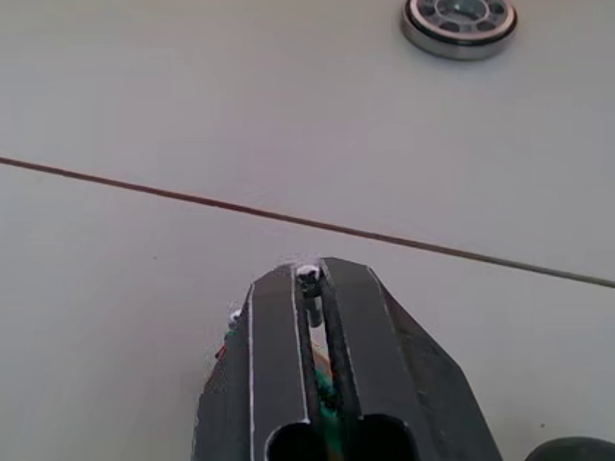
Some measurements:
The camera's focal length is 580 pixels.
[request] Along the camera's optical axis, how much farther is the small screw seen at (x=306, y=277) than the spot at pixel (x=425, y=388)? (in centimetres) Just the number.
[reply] 2.4
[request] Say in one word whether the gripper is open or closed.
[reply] Closed
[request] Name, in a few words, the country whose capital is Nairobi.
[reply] Kenya, in East Africa
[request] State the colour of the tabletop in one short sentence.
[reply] The tabletop is a pale greyish white.
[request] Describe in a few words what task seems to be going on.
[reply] Handling a small screw-like part
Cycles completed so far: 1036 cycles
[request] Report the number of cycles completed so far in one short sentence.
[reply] So far, 1036 cycles have been completed.
